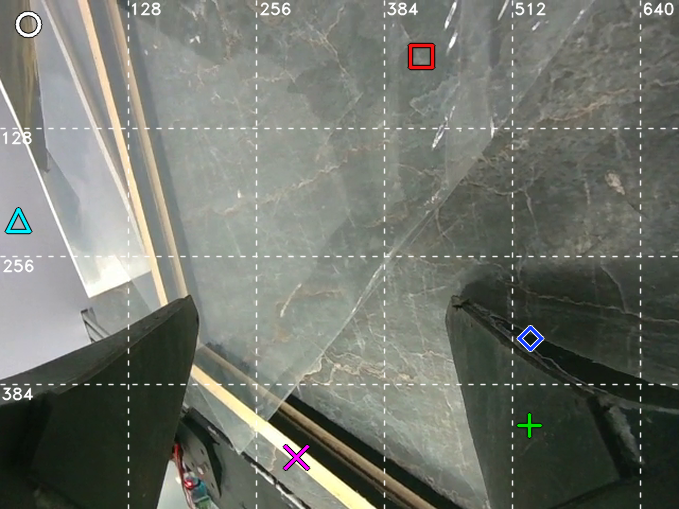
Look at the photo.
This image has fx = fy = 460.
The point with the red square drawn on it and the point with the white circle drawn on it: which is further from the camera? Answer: point with the white circle drawn on it
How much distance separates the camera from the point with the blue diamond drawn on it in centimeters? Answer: 10.5
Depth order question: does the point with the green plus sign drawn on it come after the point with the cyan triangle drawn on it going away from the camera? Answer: No
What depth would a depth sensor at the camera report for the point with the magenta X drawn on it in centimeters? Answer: 24.0
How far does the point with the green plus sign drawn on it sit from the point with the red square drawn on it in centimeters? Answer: 10.1
